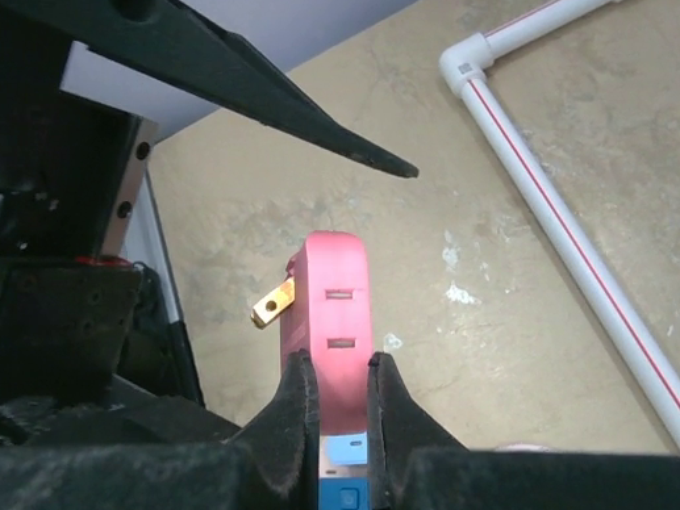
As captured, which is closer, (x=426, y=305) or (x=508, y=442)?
(x=508, y=442)

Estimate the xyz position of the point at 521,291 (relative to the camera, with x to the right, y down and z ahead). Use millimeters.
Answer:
(149, 30, 464)

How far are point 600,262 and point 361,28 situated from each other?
1.316ft

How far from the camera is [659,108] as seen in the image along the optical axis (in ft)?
1.589

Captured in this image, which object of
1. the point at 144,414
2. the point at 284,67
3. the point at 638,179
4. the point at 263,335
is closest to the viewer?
the point at 144,414

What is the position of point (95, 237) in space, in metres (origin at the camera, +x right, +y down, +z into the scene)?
(-0.077, -0.006, 0.182)

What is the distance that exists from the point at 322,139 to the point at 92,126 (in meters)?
0.077

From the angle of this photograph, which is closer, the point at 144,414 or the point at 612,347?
the point at 144,414

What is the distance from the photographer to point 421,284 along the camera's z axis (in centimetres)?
49.5

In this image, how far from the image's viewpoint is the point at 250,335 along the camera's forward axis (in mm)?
531

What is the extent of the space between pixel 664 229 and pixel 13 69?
1.505 ft

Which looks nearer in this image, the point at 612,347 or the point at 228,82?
the point at 228,82

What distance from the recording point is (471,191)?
20.14 inches

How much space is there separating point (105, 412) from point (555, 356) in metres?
0.360

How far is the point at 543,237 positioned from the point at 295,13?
0.365m

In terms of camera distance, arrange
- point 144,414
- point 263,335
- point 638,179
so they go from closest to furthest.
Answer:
point 144,414 → point 638,179 → point 263,335

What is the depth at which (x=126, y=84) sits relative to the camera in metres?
0.627

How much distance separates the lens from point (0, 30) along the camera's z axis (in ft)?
0.409

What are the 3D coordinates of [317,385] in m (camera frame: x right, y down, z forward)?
(-0.004, 0.025, 0.110)

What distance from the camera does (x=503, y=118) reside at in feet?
1.638

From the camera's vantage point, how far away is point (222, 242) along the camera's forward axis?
58.1cm

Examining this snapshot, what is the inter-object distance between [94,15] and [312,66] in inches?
21.21

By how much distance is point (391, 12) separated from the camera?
0.665 meters
